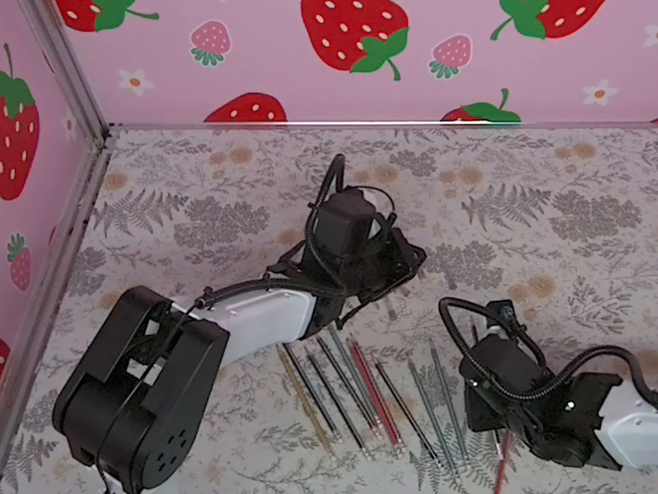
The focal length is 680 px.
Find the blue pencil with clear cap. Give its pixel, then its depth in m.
(367, 402), 0.912 m
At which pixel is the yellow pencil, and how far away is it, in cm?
(289, 364), 94.7 cm
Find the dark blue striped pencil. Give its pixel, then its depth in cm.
(308, 354), 96.2 cm
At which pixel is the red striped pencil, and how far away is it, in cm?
(392, 425), 88.9 cm
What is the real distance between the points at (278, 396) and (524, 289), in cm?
39.6
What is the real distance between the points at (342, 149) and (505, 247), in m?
0.344
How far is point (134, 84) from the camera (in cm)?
119.9
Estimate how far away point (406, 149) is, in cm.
121.8
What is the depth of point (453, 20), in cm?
111.4
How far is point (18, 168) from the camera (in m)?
1.025
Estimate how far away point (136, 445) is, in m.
0.484
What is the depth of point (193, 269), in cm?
105.2
